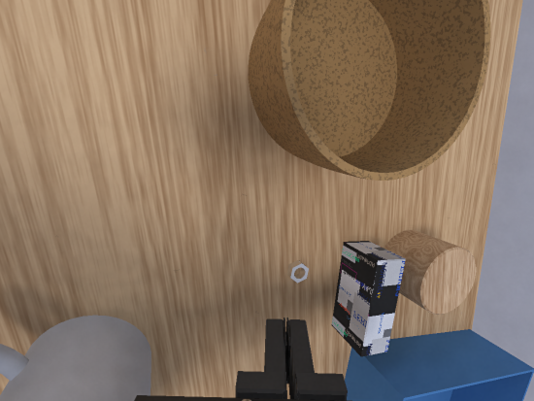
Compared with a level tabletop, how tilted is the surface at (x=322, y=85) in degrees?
About 0°.

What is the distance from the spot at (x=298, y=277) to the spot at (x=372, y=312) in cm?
About 5 centimeters.

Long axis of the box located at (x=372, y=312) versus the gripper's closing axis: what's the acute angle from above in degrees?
About 87°.

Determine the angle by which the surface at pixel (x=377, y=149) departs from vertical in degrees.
About 6°.

